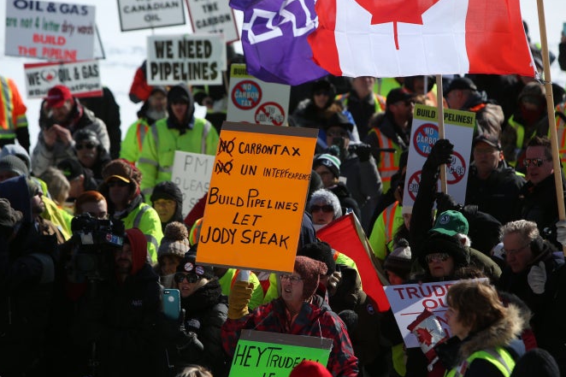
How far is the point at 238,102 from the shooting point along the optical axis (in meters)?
24.4

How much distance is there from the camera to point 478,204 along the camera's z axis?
19.5 meters

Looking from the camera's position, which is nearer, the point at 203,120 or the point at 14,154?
the point at 14,154

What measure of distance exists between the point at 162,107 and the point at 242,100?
252 inches

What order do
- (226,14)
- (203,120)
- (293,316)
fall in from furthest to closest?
(226,14), (203,120), (293,316)

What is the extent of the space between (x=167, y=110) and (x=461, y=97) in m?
6.06

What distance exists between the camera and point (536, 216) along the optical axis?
17.8 meters

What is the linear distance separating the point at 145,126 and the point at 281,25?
885cm

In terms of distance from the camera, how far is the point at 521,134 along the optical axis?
24.8 metres

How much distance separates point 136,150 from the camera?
2781cm

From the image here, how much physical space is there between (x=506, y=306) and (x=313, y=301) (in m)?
2.10

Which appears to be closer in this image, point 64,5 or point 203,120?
point 203,120

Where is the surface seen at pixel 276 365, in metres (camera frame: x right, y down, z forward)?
(-0.04, 1.01, 14.06)

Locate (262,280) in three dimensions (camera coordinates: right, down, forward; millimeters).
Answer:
(-150, 662, 17594)

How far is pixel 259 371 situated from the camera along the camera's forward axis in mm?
14134

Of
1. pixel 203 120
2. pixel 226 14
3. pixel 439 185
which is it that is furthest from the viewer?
pixel 226 14

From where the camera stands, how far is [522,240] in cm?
1520

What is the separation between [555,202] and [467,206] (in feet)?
2.14

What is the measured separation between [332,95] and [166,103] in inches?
154

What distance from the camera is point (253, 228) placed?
48.9 ft

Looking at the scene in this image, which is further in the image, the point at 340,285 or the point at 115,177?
the point at 115,177

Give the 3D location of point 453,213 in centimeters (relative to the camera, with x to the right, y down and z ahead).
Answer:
(113, 16, 1623)

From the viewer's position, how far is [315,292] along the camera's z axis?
15336 millimetres
